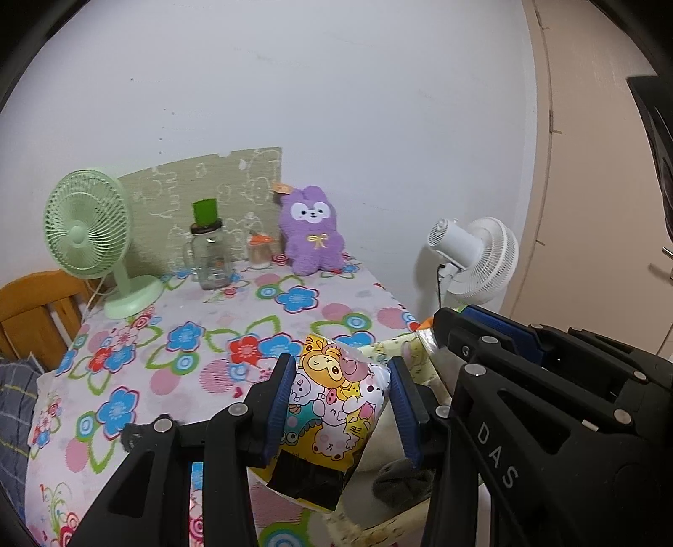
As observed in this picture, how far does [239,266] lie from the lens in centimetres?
61.3

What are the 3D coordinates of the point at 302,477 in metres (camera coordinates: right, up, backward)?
(-0.015, -0.076, -0.088)

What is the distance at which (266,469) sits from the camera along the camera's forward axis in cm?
8.8

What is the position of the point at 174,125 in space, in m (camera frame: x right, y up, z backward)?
(-0.386, 0.396, -0.417)

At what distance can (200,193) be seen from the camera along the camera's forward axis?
1.746 ft

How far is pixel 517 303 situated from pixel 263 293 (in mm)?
1178

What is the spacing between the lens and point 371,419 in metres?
0.105

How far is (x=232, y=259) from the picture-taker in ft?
2.109

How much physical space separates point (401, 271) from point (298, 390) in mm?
809

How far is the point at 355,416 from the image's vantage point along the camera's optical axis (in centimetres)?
10.3

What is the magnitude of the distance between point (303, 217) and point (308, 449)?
529mm

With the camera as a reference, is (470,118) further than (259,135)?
Yes

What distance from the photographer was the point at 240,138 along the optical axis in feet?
1.648

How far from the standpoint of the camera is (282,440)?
3.65 inches

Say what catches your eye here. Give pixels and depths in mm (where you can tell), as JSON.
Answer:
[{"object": "green-and-orange tissue pack", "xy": [425, 324]}, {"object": "green desk fan", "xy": [90, 227]}, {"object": "table", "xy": [139, 379], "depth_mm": 291}, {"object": "glass jar", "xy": [208, 257]}, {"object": "purple plush rabbit", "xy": [311, 236], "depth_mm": 556}, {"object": "cartoon-print packet", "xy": [336, 404], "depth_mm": 104}]

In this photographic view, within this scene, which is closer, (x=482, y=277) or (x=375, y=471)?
(x=375, y=471)

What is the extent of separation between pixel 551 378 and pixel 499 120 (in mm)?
1072
